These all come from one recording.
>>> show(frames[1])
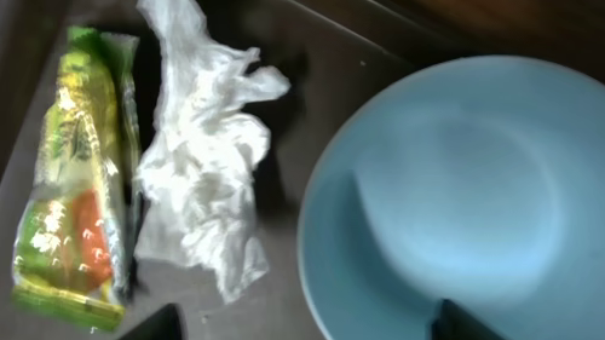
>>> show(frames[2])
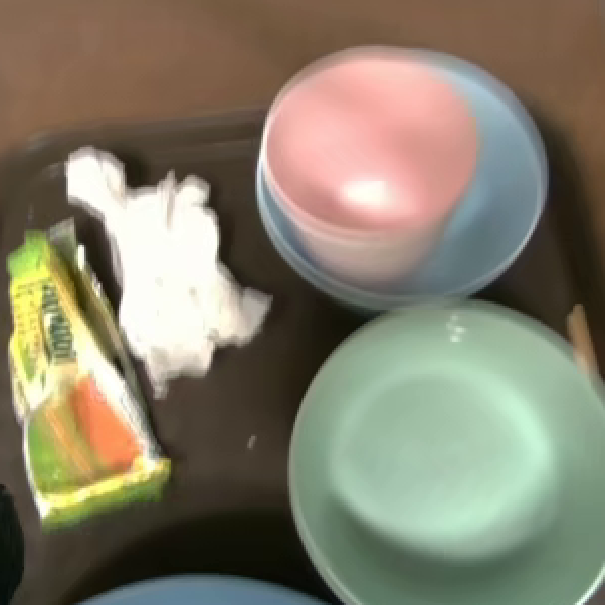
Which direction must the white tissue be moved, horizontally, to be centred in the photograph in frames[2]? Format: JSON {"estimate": "right"}
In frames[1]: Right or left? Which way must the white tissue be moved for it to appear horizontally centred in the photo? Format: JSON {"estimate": "right"}
